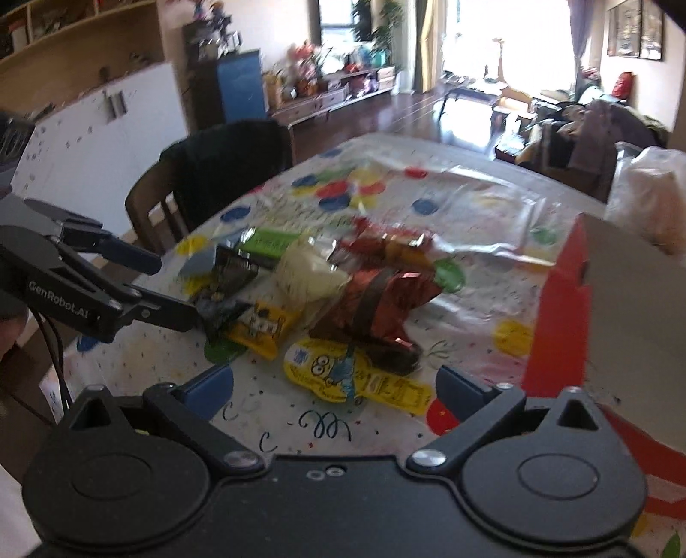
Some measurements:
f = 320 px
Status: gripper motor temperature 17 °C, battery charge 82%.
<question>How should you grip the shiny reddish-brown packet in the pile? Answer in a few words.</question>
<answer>Gently, without crushing it.</answer>
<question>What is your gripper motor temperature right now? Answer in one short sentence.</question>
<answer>My gripper motor temperature is 17 °C.</answer>
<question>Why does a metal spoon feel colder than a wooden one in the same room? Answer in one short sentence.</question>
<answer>Metal conducts heat away from your hand faster than wood does.</answer>
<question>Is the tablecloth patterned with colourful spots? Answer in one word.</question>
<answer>Yes</answer>
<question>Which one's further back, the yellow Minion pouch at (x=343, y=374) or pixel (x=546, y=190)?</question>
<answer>Pixel (x=546, y=190) is more distant.</answer>
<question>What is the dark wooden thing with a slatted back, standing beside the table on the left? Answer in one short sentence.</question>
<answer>It is a chair.</answer>
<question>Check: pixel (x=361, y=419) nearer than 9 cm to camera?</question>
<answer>no</answer>
